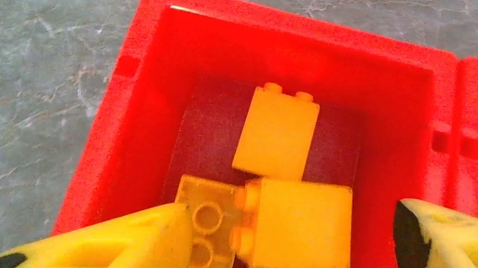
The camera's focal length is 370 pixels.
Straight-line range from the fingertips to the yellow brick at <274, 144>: 72 mm.
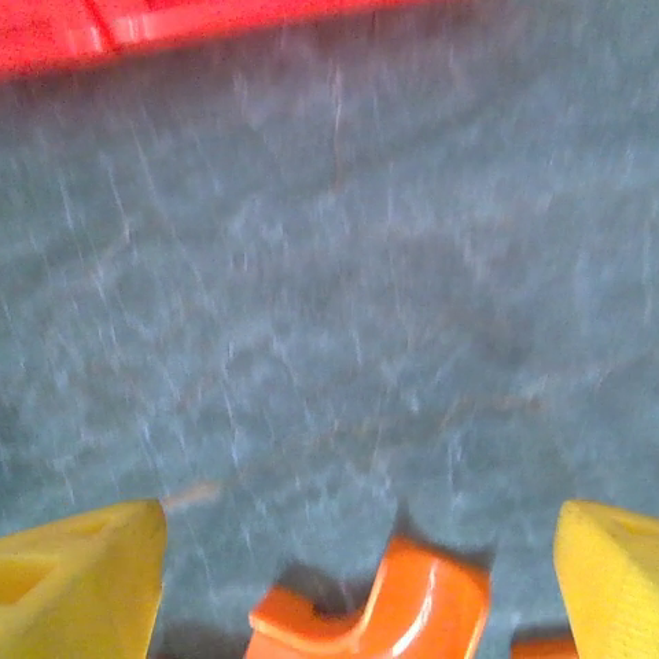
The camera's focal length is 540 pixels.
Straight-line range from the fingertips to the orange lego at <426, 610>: 78 mm.
